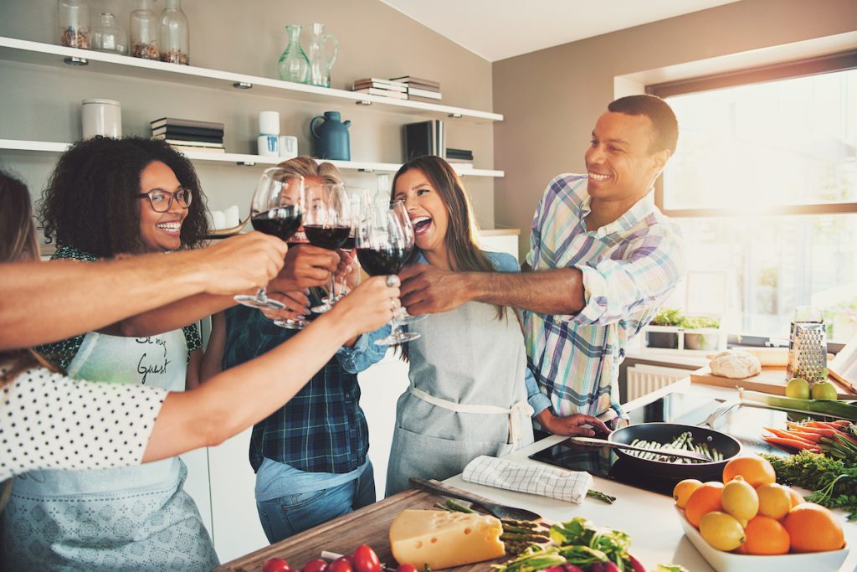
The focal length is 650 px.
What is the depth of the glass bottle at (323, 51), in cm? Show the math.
Opposite edges: (323, 24), (315, 85)
Real size ≈ 33.0 cm
Apparent size = √((323 - 315)² + (85 - 24)²) = 62 px
Distance from the camera = focal length · real size / apparent size = 650 · 33.0 / 62 = 346.0 cm
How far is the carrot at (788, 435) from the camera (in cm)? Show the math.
Opposite edges: (764, 433), (819, 440)
Real size ≈ 14.0 cm
Apparent size = √((819 - 764)² + (440 - 433)²) = 55 px
Distance from the camera = focal length · real size / apparent size = 650 · 14.0 / 55 = 165.5 cm
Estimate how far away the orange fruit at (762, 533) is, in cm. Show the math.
Opposite edges: (741, 546), (790, 546)
Real size ≈ 7.5 cm
Apparent size = 790 - 741 = 49 px
Distance from the camera = focal length · real size / apparent size = 650 · 7.5 / 49 = 99.5 cm
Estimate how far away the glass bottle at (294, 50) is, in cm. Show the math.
Opposite edges: (294, 24), (294, 82)
Real size ≈ 30.6 cm
Apparent size = 82 - 24 = 58 px
Distance from the camera = focal length · real size / apparent size = 650 · 30.6 / 58 = 342.9 cm
